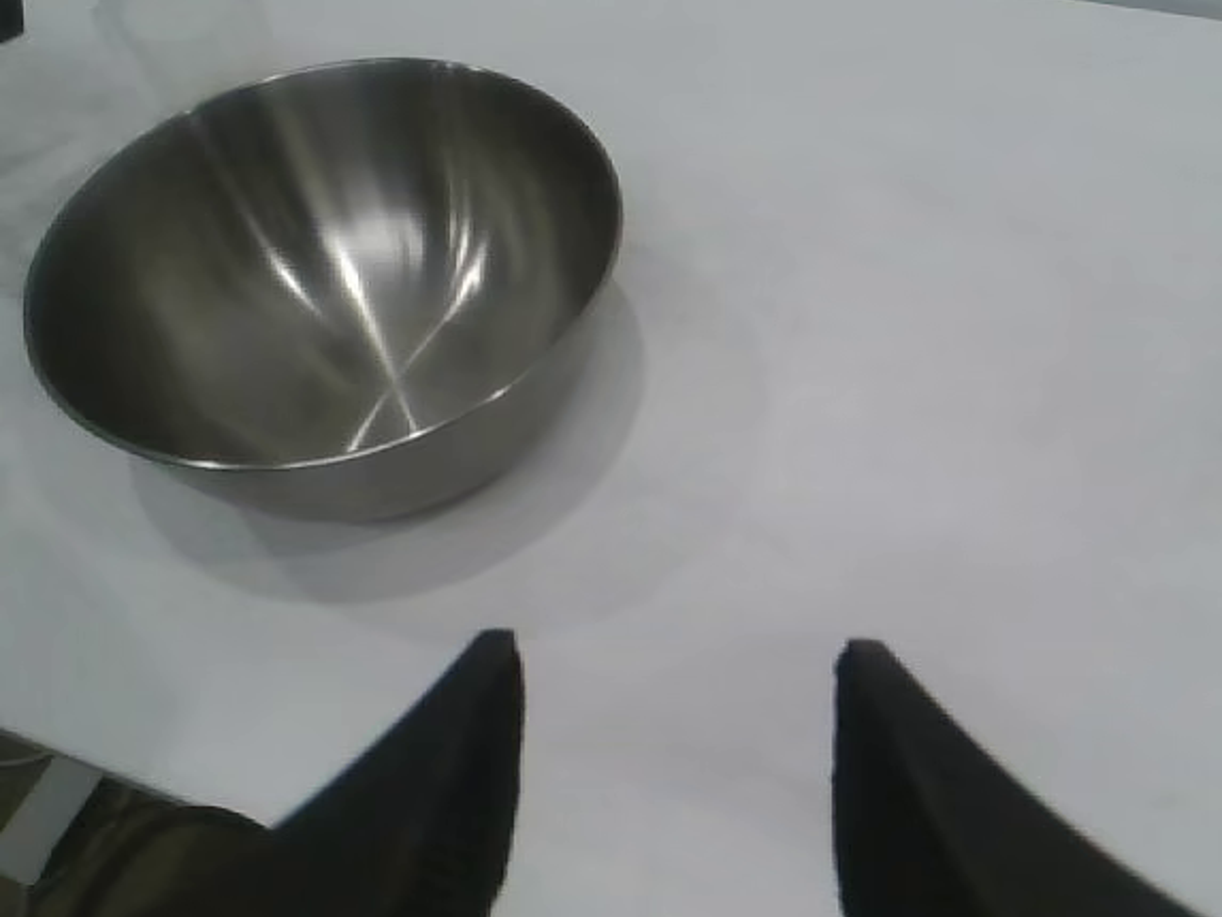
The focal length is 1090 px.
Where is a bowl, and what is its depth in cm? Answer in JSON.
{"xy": [314, 301], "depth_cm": 41.7}
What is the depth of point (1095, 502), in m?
0.368
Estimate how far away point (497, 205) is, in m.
0.415
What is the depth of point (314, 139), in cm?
41.1
